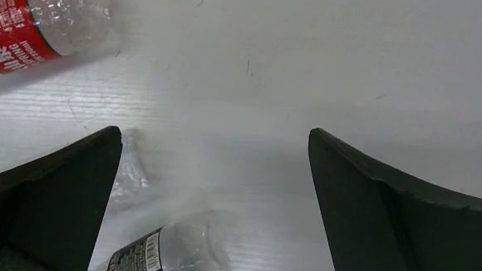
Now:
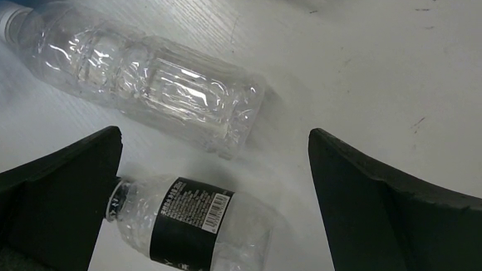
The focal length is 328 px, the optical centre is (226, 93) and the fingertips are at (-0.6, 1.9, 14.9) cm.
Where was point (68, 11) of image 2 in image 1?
out of view
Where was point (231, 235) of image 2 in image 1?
[174, 258]
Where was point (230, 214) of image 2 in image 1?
[166, 243]
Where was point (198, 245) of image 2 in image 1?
out of view
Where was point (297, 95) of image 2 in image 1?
[155, 117]
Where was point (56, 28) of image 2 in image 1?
out of view
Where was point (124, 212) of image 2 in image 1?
out of view
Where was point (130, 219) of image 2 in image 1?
out of view
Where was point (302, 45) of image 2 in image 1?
[129, 81]
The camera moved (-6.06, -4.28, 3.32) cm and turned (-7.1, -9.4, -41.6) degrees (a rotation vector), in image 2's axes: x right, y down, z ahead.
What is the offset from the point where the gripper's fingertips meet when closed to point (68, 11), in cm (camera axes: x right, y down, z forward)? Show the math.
In image 1: out of view, so can't triangulate
Estimated depth ~ 22.6 cm
Right of the camera = (x - centre x) * depth / focal length = (68 - 226) * 22.6 / 328 = -10.9 cm
Down from the camera = (y - centre y) * depth / focal length = (11 - 93) * 22.6 / 328 = -5.7 cm
Offset = (right, down, depth) - fingertips = (-10.9, -5.7, 22.6) - (-0.6, 1.9, 14.9) = (-10.3, -7.6, 7.7) cm
Is that point where the fingertips would close? no
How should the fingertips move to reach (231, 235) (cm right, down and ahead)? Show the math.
In image 1: (174, 258)
Lens distortion: small
With the camera's turn undone = (174, 258) rotated by (7.1, 9.4, 41.6) degrees = (150, 157)
Disparity in x = 150 - 231 = -81 px
Pixels from centre = 150 - 226 = -76 px
Depth = (focal length * move right - pixels from centre * move ahead) / disparity = (328 * (-6.06) - (-76) * 3.32) / (-81) = (-1987.68 - (-252.32)) / (-81) = -1735.36 / (-81) = 21.4 cm
Right of the camera = (x - centre x) * depth / focal length = (231 - 226) * 21.4 / 328 = 0.3 cm
Down from the camera = (y - centre y) * depth / focal length = (235 - 93) * 21.4 / 328 = 9.3 cm
Offset = (right, down, depth) - fingertips = (0.3, 9.3, 21.4) - (-0.6, 1.9, 14.9) = (0.9, 7.4, 6.5) cm
Is that point where the fingertips would close? no
